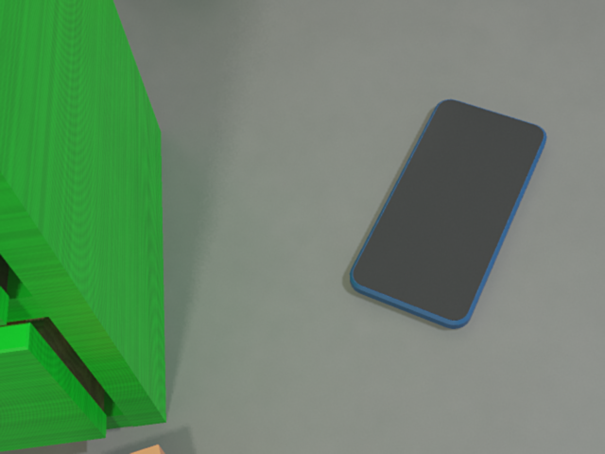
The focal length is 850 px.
The phone at x=449, y=213 sits 20 inches from the camera.
The spot at x=191, y=115 sits 22 inches from the camera.
The spot at x=488, y=365 sits 18 inches from the camera.
